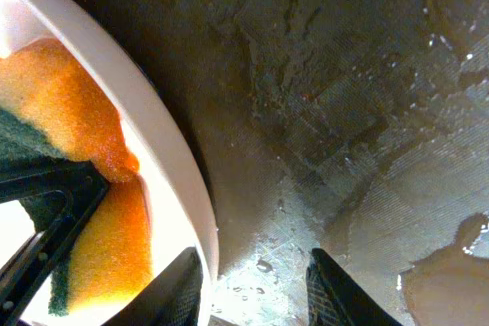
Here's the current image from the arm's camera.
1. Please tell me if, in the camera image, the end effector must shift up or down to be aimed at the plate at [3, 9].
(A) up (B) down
(A)
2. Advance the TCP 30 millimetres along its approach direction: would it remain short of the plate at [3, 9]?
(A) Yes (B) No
(A)
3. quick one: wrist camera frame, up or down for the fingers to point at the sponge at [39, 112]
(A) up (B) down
(A)
